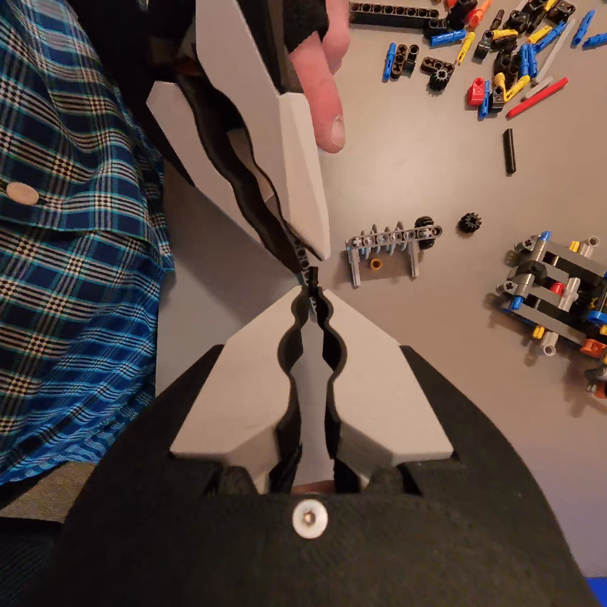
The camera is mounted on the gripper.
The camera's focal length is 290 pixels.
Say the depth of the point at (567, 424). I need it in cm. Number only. 18.1
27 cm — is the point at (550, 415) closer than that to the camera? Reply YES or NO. YES
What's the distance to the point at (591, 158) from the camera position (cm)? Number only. 20.3
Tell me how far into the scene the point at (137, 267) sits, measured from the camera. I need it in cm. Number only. 18.0
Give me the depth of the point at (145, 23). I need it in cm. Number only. 11.9
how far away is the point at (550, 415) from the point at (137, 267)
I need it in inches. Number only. 10.9
